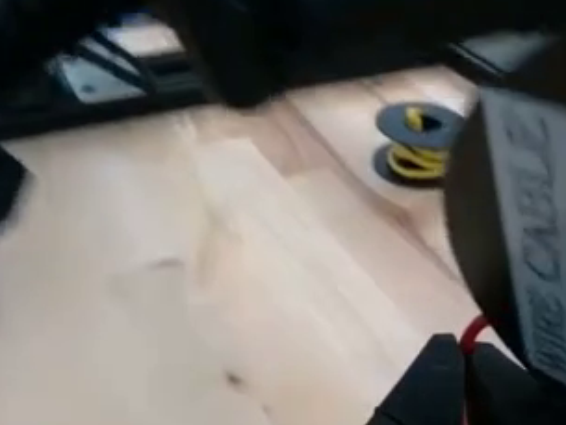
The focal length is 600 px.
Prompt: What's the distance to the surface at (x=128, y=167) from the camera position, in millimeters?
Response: 440 mm

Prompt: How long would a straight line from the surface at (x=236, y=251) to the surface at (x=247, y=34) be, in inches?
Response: 11.3 in

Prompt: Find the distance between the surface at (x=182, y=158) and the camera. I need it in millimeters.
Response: 449 mm

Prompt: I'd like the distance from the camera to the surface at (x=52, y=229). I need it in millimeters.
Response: 386 mm

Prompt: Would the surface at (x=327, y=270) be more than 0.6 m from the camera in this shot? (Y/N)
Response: N

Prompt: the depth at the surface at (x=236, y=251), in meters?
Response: 0.364 m

